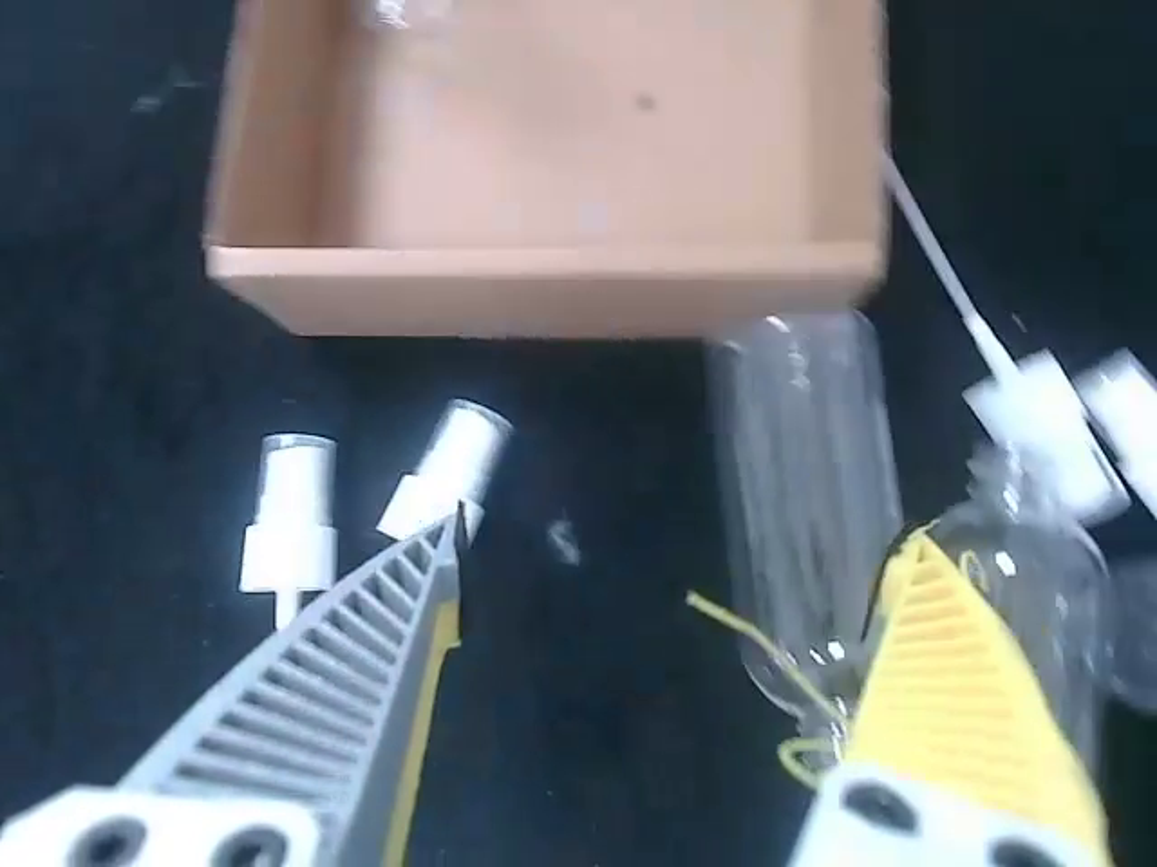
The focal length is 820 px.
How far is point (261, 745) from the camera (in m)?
0.086
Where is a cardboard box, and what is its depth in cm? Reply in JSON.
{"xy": [536, 167], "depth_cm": 26.4}
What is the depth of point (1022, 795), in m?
0.079
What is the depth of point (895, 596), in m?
0.113
